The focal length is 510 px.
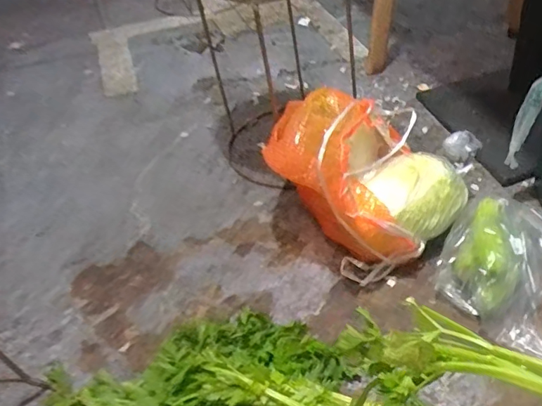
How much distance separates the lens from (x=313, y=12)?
2.00m

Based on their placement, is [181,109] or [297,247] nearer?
[297,247]

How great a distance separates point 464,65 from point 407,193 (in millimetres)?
829

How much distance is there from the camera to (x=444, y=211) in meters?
0.96

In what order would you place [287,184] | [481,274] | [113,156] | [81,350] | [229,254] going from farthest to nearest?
[113,156]
[287,184]
[229,254]
[81,350]
[481,274]

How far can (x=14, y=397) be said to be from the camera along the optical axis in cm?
96.8

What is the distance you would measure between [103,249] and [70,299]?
5.20 inches

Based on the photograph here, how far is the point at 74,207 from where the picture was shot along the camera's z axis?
1.32 metres

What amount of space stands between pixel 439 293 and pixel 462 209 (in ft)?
0.65

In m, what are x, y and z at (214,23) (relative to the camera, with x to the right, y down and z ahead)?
(-0.184, -0.649, 1.963)

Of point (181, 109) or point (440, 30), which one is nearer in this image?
point (181, 109)

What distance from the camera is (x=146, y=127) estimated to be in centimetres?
155.4

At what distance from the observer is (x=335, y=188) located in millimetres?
873

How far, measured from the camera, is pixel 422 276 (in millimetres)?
961

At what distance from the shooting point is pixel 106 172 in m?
1.41

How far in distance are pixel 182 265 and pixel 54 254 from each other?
300 mm

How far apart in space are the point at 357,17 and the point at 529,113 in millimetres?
1167

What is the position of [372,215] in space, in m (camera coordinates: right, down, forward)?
(0.191, 0.024, 0.929)

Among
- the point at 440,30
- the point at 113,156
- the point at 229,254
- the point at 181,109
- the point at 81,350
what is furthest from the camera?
the point at 440,30

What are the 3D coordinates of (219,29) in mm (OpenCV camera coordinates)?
(-162, -618, 1925)

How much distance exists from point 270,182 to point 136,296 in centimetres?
39.8

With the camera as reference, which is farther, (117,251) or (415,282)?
(117,251)

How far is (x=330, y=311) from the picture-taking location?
0.97 m
